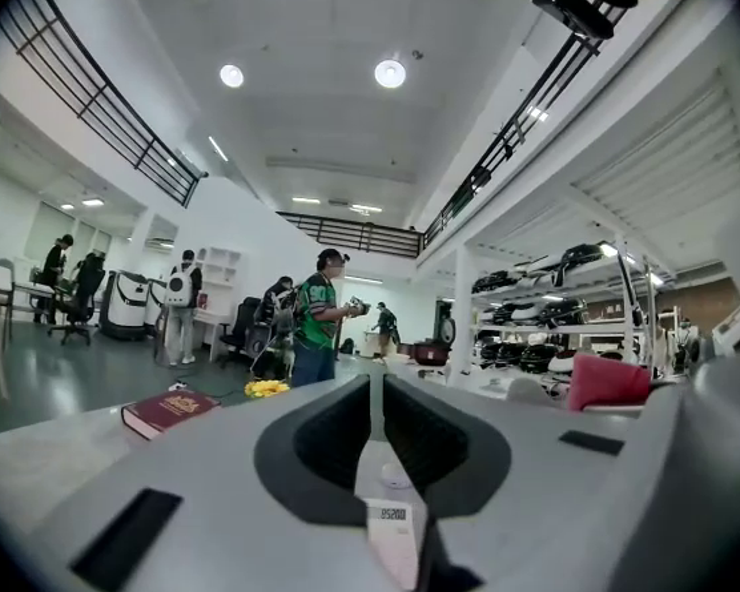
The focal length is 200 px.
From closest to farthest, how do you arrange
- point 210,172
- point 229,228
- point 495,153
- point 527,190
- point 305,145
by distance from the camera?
point 527,190 < point 495,153 < point 229,228 < point 210,172 < point 305,145

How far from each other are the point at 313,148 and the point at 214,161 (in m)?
2.85

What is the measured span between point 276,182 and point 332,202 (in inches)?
85.06

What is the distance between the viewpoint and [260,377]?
9.156ft

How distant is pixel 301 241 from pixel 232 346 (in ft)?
7.76

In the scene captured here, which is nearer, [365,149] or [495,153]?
[495,153]

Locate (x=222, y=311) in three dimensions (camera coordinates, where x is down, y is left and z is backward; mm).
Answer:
(340, 2731, -3268)

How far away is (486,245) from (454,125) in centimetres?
304.3

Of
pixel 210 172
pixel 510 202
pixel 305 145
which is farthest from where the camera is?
pixel 305 145

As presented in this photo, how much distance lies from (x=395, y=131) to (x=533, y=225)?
413.4 centimetres

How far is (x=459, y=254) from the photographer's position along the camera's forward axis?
120.03 inches

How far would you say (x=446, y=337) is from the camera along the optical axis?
2044 mm

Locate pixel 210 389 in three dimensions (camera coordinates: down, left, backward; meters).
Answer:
(1.143, 1.883, -1.940)

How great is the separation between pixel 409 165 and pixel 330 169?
2470mm

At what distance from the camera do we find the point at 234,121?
3541 millimetres

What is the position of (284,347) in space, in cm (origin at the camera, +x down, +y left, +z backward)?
(86.7, 140.5, -312.7)

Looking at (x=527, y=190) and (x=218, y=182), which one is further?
(x=218, y=182)

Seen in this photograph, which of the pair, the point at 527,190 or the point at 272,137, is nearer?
the point at 527,190

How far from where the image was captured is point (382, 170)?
5.65 meters

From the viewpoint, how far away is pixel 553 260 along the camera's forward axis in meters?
1.36

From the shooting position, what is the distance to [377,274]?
5497mm

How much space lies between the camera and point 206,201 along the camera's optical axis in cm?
334.2

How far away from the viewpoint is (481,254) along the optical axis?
10.664 ft
